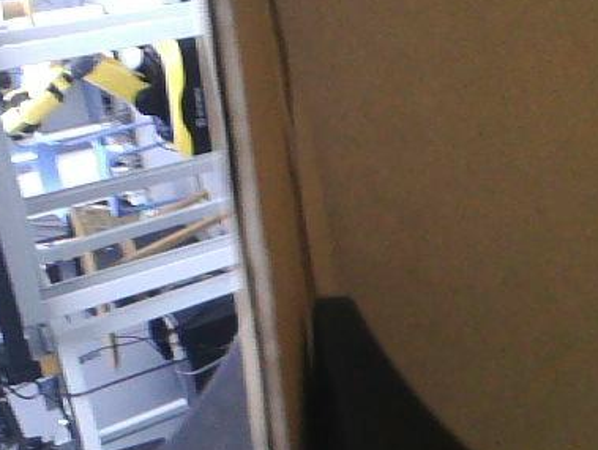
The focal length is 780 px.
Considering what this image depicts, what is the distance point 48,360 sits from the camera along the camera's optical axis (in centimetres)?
241.8

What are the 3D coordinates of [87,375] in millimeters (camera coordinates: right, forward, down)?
(-710, 2691, 500)

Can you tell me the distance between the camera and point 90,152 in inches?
207.12

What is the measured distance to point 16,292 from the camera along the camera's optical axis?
2.120 meters

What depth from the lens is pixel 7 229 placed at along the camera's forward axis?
2.029 metres

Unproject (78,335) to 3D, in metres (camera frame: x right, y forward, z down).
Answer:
(-0.680, 2.452, 0.337)

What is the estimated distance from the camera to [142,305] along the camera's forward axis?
248.7 centimetres

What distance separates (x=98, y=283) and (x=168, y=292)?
0.219 m

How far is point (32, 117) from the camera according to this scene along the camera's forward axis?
4.382 m

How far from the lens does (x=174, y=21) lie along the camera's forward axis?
226.2cm

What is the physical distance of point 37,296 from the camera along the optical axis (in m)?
2.159

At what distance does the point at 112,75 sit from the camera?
3510 millimetres

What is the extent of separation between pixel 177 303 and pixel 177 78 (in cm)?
92.9

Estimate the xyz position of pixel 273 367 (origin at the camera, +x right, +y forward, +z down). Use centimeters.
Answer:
(-0.3, 9.5, 1.7)

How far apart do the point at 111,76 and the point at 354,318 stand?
11.734 feet
